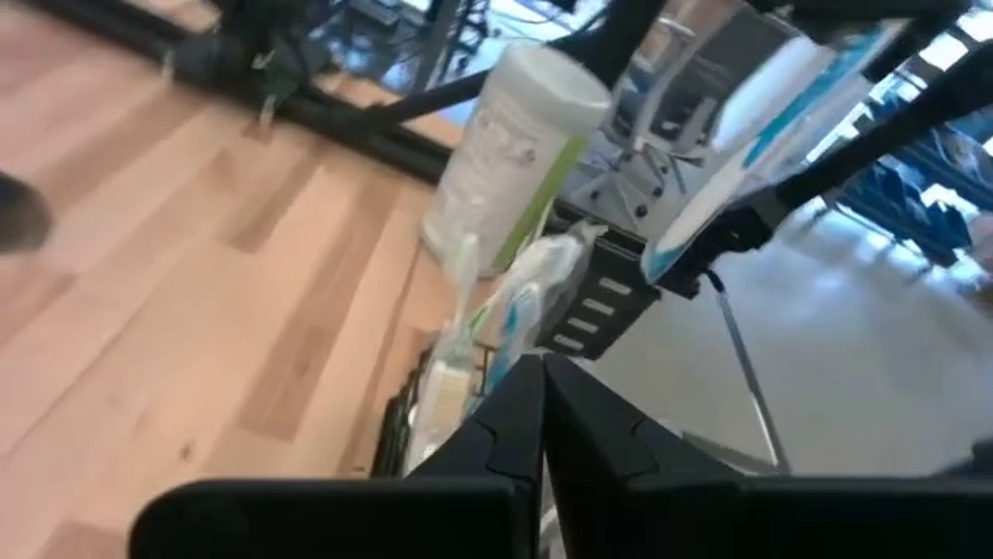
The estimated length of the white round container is 18.7 centimeters.
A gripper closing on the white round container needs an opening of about 10.2 centimeters.
